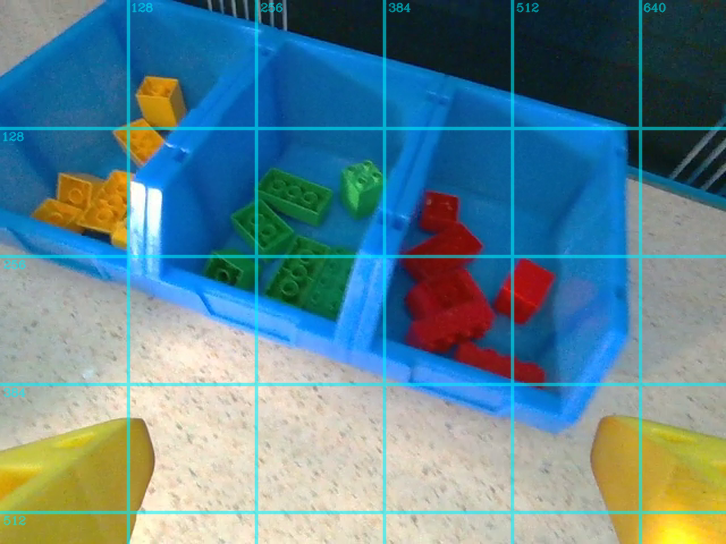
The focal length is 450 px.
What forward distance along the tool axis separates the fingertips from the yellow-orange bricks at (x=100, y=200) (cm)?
About 30.0 cm
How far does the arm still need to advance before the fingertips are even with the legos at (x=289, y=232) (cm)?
About 28.3 cm
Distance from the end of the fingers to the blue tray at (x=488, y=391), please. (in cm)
About 21.6 cm
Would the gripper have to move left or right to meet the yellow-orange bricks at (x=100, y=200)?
Left
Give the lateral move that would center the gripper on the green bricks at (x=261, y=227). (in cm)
Left: 9.1 cm
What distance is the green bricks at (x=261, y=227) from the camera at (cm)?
About 37.9 cm
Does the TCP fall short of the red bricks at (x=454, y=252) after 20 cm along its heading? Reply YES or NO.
YES
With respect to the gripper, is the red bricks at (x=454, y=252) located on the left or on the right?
Right
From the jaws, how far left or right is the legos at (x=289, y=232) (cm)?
Left: 6.6 cm
